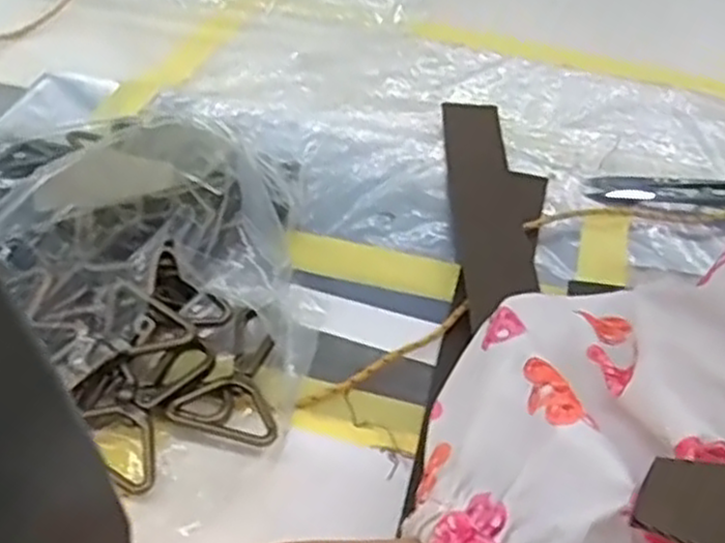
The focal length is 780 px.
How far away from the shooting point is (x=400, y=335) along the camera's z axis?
1.147 feet

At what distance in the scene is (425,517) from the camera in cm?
22.9

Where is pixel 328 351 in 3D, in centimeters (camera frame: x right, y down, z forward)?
(-1.4, 3.5, 34.5)

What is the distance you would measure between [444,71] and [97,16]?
0.796ft

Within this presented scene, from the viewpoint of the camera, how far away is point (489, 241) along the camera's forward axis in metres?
0.38

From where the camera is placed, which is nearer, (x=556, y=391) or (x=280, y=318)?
(x=556, y=391)

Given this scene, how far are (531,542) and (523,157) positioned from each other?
285 mm

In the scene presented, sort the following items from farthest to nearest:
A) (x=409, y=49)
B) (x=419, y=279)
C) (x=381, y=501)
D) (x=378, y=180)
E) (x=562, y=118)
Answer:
(x=409, y=49)
(x=562, y=118)
(x=378, y=180)
(x=419, y=279)
(x=381, y=501)

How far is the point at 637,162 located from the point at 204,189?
26.6 centimetres

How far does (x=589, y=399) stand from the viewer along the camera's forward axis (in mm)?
244

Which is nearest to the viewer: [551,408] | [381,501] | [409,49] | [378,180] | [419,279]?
[551,408]

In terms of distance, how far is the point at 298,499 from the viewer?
29.9 centimetres

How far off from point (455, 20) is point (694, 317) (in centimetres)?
42.9

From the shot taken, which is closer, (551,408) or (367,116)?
(551,408)

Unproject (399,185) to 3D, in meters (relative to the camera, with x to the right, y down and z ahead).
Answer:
(0.020, -0.046, 0.423)

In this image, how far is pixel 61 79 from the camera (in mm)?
495

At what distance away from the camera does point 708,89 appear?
1.669ft

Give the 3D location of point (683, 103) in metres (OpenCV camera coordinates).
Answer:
(0.212, -0.111, 0.500)

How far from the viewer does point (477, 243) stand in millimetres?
383

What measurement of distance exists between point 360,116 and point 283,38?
108mm

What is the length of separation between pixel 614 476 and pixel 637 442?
0.03m

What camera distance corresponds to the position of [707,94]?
0.51 metres

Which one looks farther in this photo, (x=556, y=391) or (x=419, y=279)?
(x=419, y=279)
